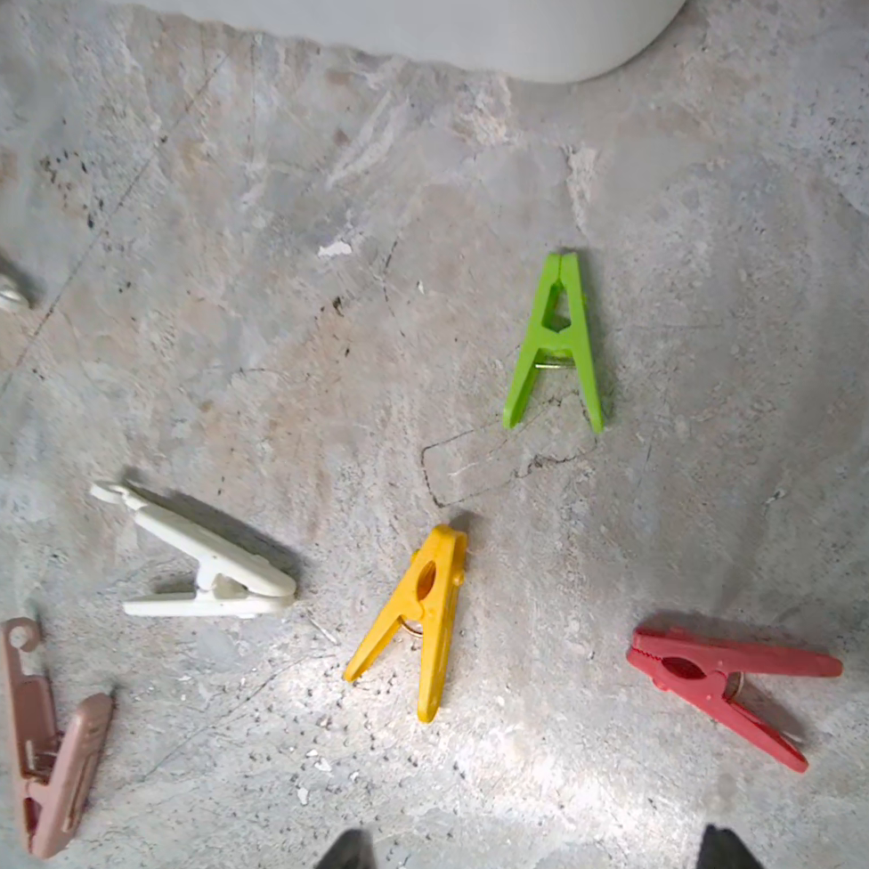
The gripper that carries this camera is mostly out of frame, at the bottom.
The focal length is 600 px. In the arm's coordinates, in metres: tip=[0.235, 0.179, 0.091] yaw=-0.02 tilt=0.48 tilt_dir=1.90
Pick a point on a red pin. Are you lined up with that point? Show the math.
Red pin: at (727, 684)
Going straight down, the gripper lands at: (578, 694)
Gap right in the picture: about 0.043 m
Gap up in the picture: about 0.008 m
Picture right, in the arm's axes = (cos(yaw), sin(yaw)) = (cos(-0.02), sin(-0.02)) = (1.000, -0.020)
Picture up, in the arm's axes = (-sin(yaw), cos(yaw)) = (0.020, 1.000)
Move = gap right * picture right + gap up * picture up = 0.043 * (1.000, -0.020) + 0.008 * (0.020, 1.000) = (0.043, 0.007) m
Goal = tip + move = (0.235, 0.179) + (0.043, 0.007) = (0.278, 0.186) m
Length of the move = sqrt(0.043^2 + 0.007^2) = 0.044 m
Lined up (within 0.02 m)? 0.044 >= 0.02, so no
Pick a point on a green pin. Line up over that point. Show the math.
Green pin: at (556, 337)
Going straight down, the gripper lands at: (578, 694)
Gap right in the picture: about -0.006 m
Gap up in the picture: about 0.100 m
Picture right, in the arm's axes = (cos(yaw), sin(yaw)) = (cos(-0.02), sin(-0.02)) = (1.000, -0.020)
Picture up, in the arm's axes = (-sin(yaw), cos(yaw)) = (0.020, 1.000)
Move = gap right * picture right + gap up * picture up = -0.006 * (1.000, -0.020) + 0.100 * (0.020, 1.000) = (-0.004, 0.100) m
Goal = tip + move = (0.235, 0.179) + (-0.004, 0.100) = (0.231, 0.279) m
Length of the move = sqrt((-0.004)^2 + 0.100^2) = 0.100 m
Lined up already (within 0.02 m)? 0.100 >= 0.02, so no
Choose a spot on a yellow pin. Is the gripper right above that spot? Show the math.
Yellow pin: at (422, 615)
Going straight down, the gripper lands at: (578, 694)
Gap right in the picture: about -0.046 m
Gap up in the picture: about 0.023 m
Picture right, in the arm's axes = (cos(yaw), sin(yaw)) = (cos(-0.02), sin(-0.02)) = (1.000, -0.020)
Picture up, in the arm's axes = (-sin(yaw), cos(yaw)) = (0.020, 1.000)
Move = gap right * picture right + gap up * picture up = -0.046 * (1.000, -0.020) + 0.023 * (0.020, 1.000) = (-0.046, 0.024) m
Goal = tip + move = (0.235, 0.179) + (-0.046, 0.024) = (0.189, 0.203) m
Length of the move = sqrt((-0.046)^2 + 0.024^2) = 0.052 m
Lined up (within 0.02 m)? 0.052 >= 0.02, so no
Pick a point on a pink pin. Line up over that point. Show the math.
Pink pin: at (51, 735)
Going straight down, the gripper lands at: (578, 694)
Gap right in the picture: about -0.192 m
Gap up in the picture: about -0.025 m
Picture right, in the arm's axes = (cos(yaw), sin(yaw)) = (cos(-0.02), sin(-0.02)) = (1.000, -0.020)
Picture up, in the arm's axes = (-sin(yaw), cos(yaw)) = (0.020, 1.000)
Move = gap right * picture right + gap up * picture up = -0.192 * (1.000, -0.020) + (-0.025) * (0.020, 1.000) = (-0.193, -0.021) m
Goal = tip + move = (0.235, 0.179) + (-0.193, -0.021) = (0.042, 0.158) m
Length of the move = sqrt((-0.193)^2 + (-0.021)^2) = 0.194 m
Lined up already (within 0.02 m)? 0.194 >= 0.02, so no
